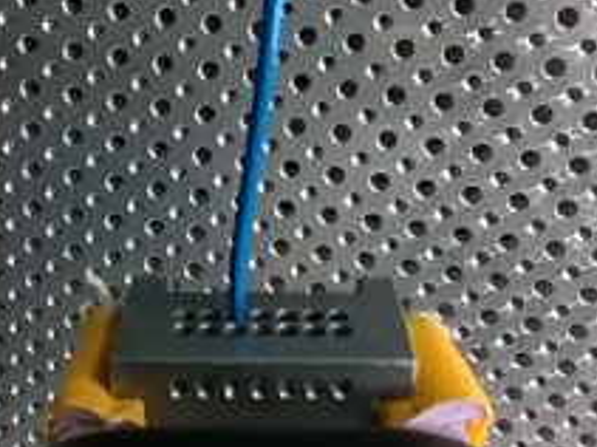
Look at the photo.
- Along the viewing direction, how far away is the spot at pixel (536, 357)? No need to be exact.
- 16 inches.
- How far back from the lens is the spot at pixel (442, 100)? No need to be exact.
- 14 inches.
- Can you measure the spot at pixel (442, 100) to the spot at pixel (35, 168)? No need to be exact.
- 7 inches.
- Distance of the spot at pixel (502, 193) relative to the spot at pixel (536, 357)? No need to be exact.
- 3 inches.
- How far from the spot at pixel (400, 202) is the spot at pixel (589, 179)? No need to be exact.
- 3 inches.
